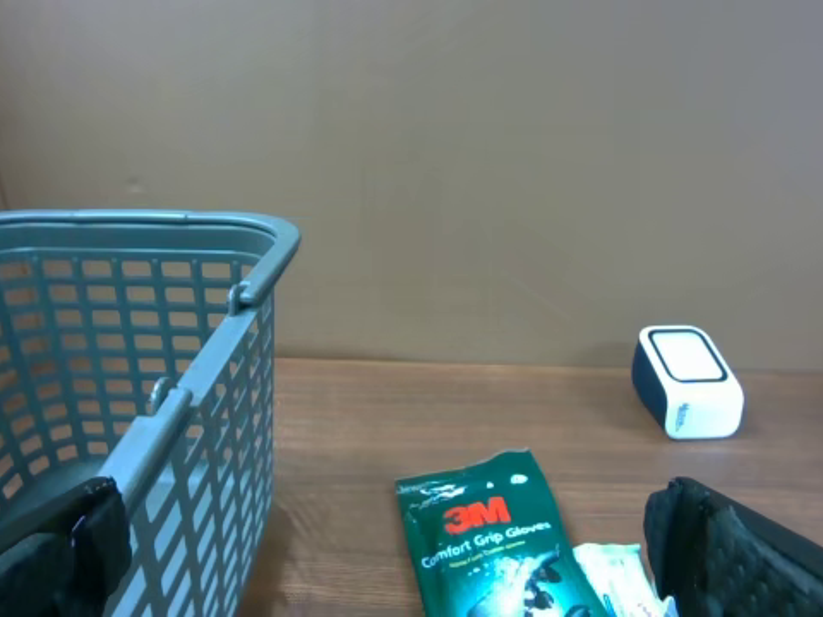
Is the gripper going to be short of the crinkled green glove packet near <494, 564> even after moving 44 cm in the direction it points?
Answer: No.
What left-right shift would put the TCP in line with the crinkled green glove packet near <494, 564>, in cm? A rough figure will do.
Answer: 8 cm to the right.
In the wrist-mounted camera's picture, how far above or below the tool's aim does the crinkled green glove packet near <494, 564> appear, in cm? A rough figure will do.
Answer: 30 cm down.
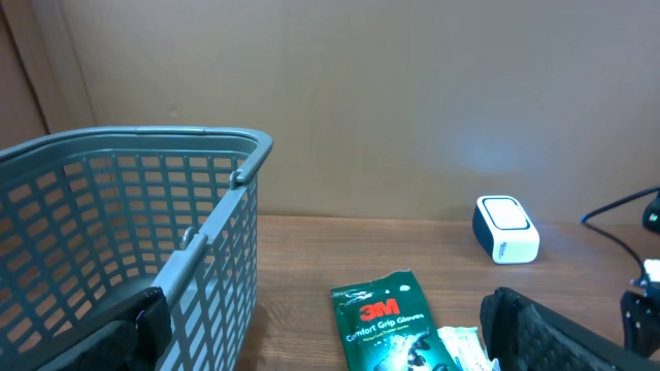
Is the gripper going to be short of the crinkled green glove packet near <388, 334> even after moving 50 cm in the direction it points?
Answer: No.
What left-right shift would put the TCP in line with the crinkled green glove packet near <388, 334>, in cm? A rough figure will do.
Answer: 8 cm to the right.
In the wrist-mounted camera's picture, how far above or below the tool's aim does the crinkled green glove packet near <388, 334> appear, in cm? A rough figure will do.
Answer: 30 cm down.
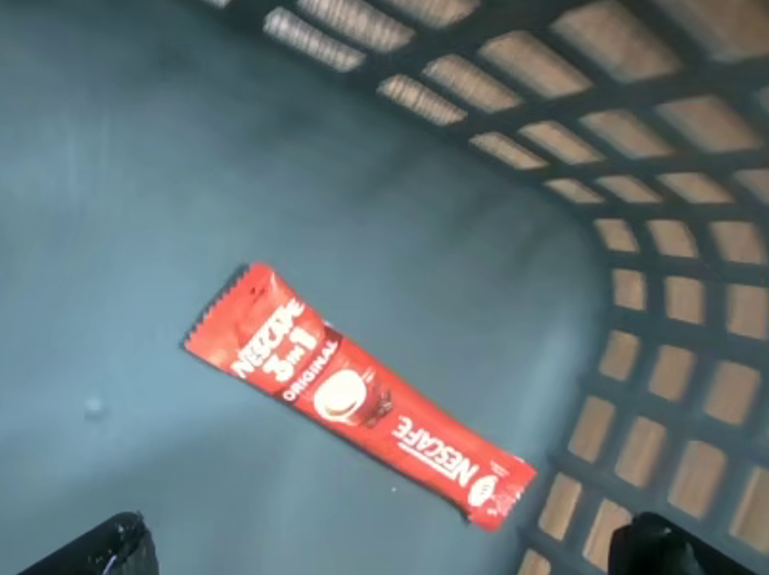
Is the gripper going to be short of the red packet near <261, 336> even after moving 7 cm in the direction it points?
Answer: Yes.
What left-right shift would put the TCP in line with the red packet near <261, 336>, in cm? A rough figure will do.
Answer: 4 cm to the left.
